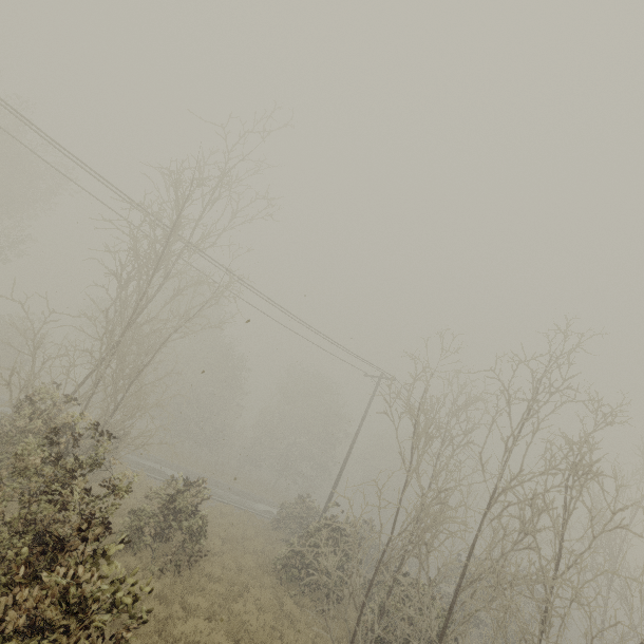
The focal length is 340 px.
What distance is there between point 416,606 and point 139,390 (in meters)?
13.0

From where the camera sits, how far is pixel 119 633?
477 cm

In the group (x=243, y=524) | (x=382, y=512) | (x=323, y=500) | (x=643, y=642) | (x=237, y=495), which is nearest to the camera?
(x=643, y=642)

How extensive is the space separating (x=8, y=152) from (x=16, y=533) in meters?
33.5

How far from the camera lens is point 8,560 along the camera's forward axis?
5265mm

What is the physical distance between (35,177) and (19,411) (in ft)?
89.8

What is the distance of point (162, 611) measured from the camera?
835cm

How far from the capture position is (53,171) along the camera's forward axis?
95.1 feet

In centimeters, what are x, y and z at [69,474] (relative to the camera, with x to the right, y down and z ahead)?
(-525, 319, 708)

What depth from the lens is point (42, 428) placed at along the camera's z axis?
9.79 meters

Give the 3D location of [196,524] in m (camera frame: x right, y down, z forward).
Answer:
(-4.25, 6.92, 11.51)

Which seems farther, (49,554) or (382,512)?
(382,512)

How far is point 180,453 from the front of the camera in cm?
3349

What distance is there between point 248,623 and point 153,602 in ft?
10.0

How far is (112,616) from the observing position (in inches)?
184

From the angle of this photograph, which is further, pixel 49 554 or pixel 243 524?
pixel 243 524

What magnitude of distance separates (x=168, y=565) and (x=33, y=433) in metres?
5.95

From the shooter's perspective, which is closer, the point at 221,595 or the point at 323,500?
the point at 221,595

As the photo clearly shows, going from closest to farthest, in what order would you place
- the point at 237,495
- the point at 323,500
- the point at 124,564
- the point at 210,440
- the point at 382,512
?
the point at 124,564 < the point at 237,495 < the point at 210,440 < the point at 382,512 < the point at 323,500

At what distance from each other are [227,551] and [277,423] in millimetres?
30828
